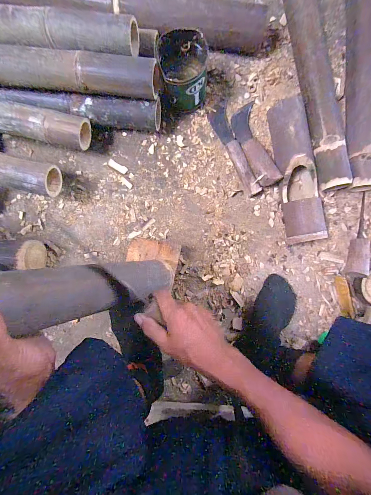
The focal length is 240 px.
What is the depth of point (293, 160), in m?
0.503
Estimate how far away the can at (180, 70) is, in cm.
51.8
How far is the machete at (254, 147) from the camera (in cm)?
55.7
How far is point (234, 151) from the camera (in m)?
0.534
